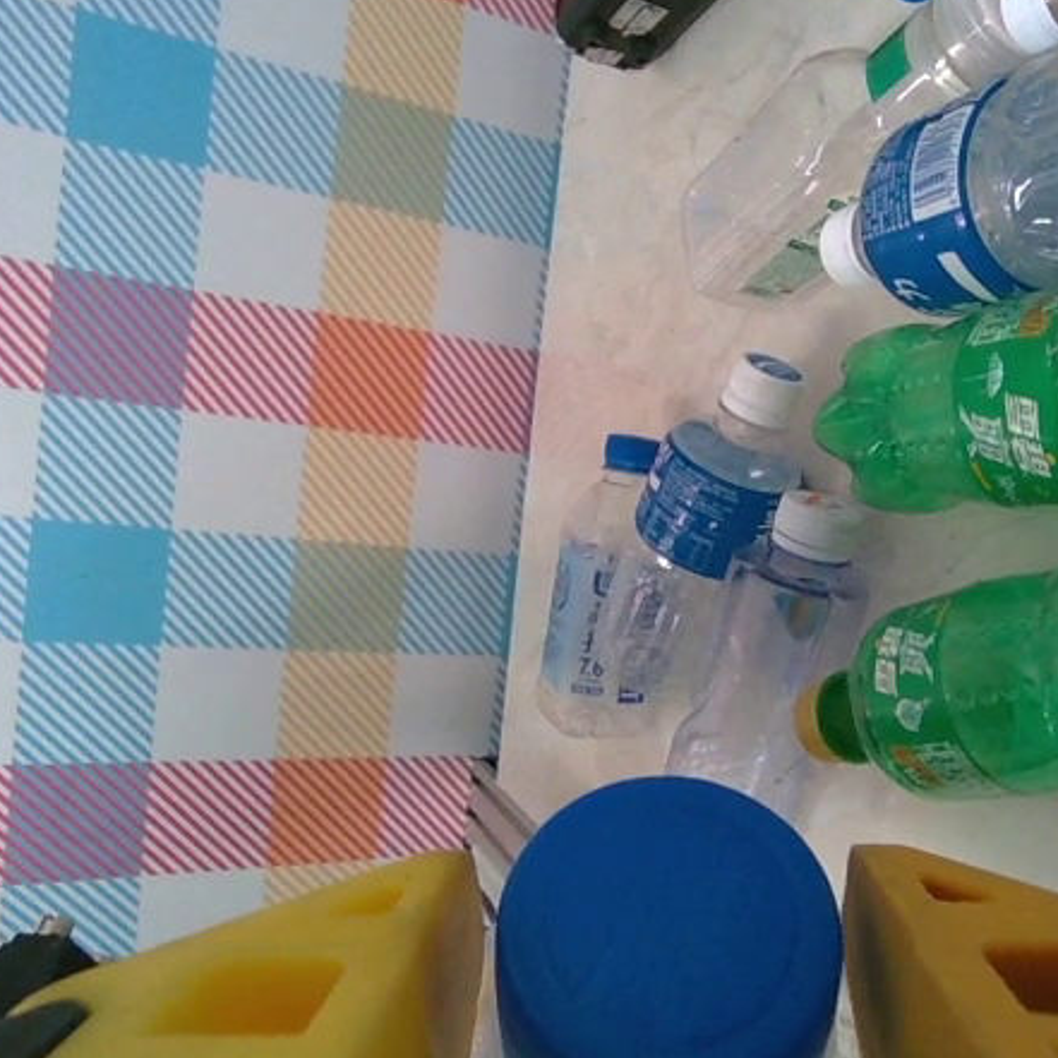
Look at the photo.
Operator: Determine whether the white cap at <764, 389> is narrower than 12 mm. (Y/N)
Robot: N
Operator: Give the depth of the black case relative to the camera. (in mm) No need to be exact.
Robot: 525 mm
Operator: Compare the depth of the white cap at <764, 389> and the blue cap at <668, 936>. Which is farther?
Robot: the white cap
